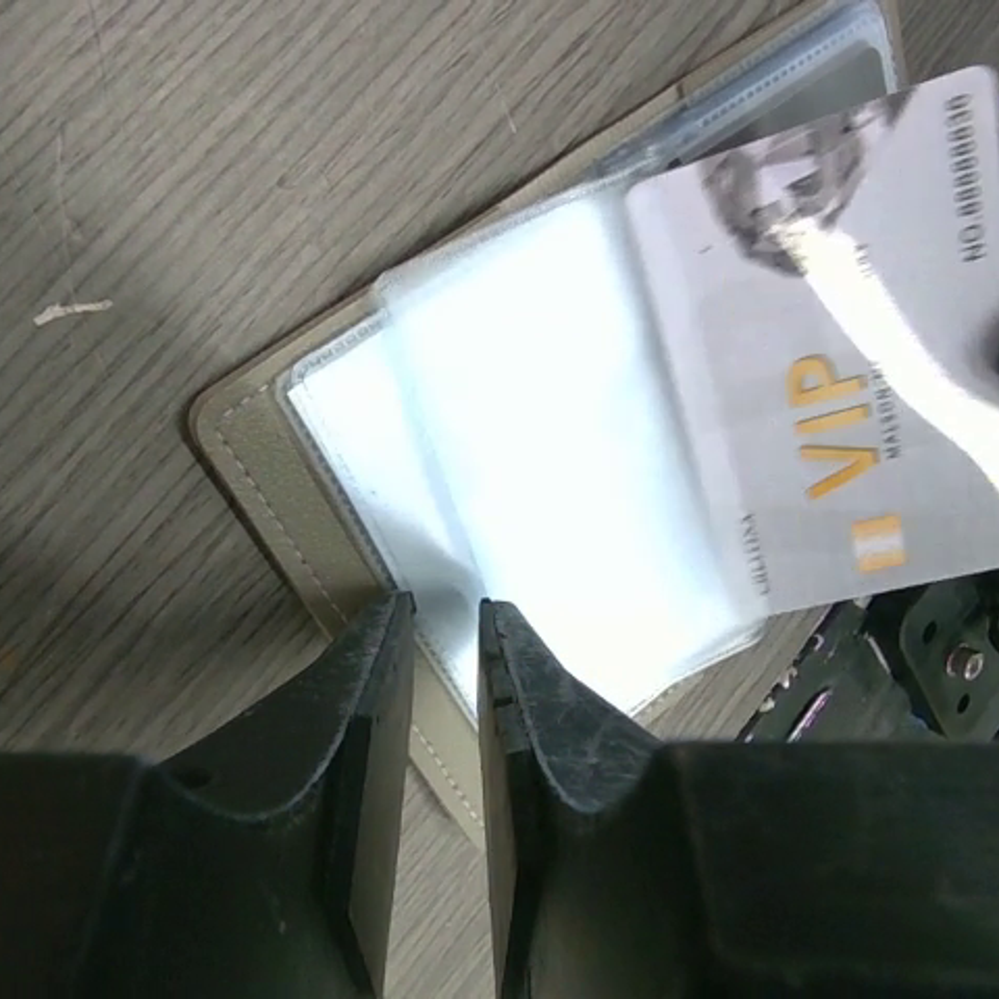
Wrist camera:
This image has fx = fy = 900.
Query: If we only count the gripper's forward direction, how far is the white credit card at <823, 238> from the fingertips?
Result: 3.9 centimetres.
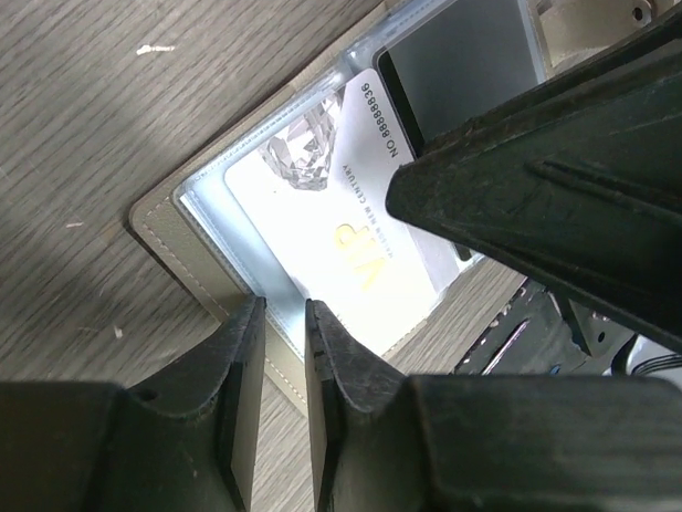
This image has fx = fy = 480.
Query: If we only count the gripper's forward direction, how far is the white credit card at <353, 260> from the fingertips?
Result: 2.1 centimetres.
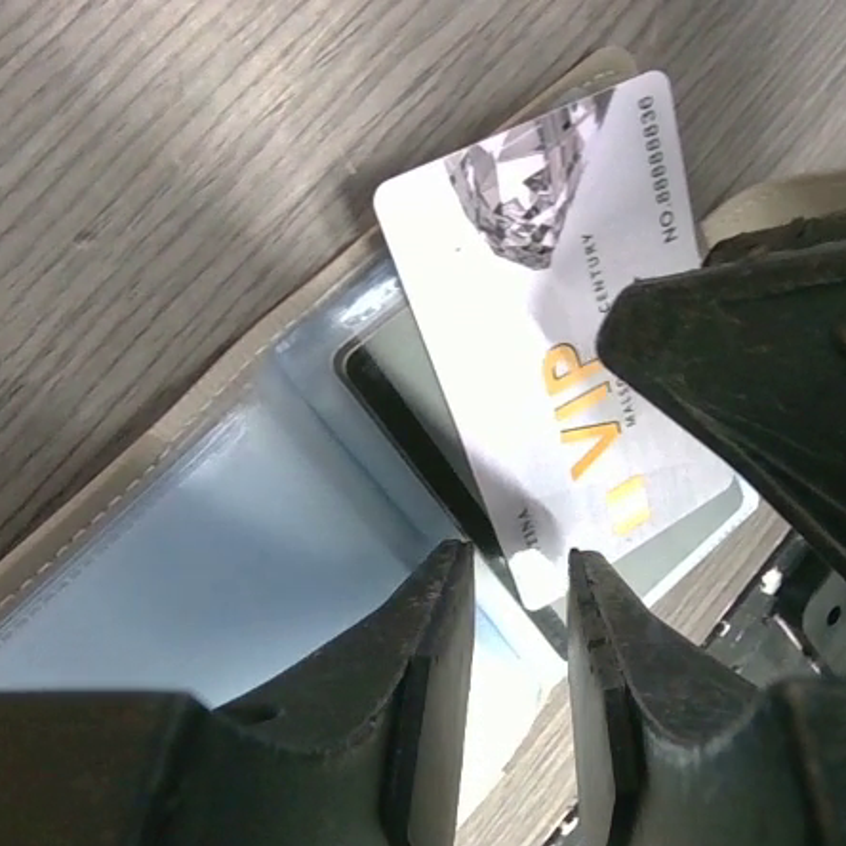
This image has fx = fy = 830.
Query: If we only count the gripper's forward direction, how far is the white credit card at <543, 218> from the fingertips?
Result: 3.2 centimetres.
